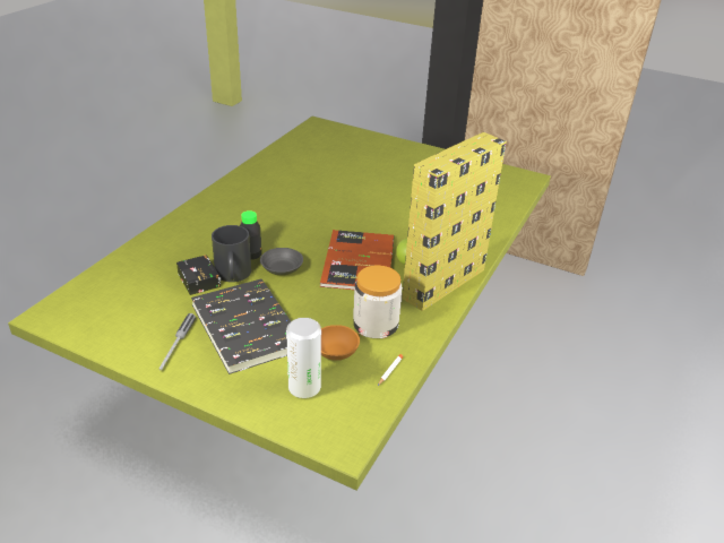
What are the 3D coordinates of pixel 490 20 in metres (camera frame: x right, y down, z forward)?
(0.467, -0.912, 2.571)

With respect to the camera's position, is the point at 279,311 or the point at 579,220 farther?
the point at 579,220

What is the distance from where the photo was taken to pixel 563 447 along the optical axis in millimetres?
2191

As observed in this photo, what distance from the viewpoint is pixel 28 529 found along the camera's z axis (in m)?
1.889

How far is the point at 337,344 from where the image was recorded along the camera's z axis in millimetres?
1261

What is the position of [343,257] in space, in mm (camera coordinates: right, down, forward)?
(-39, -29, 1472)

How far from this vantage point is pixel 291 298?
1371 millimetres

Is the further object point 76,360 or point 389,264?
point 389,264

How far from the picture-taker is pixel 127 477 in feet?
6.681

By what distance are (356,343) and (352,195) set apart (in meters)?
0.560

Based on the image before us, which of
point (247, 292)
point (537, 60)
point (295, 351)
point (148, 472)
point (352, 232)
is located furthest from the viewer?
point (537, 60)

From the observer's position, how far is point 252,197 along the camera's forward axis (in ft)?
5.505

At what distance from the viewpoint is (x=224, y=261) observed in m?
1.377

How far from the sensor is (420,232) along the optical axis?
4.159 ft

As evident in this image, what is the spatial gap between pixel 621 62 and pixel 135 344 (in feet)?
6.411

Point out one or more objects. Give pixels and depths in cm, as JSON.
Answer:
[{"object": "bottle", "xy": [252, 233], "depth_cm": 143.4}, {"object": "book", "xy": [354, 257], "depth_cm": 147.4}, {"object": "box", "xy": [198, 274], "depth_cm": 137.1}, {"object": "can", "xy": [304, 358], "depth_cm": 109.9}]

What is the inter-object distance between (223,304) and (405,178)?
66.7cm

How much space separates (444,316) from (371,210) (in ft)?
1.320
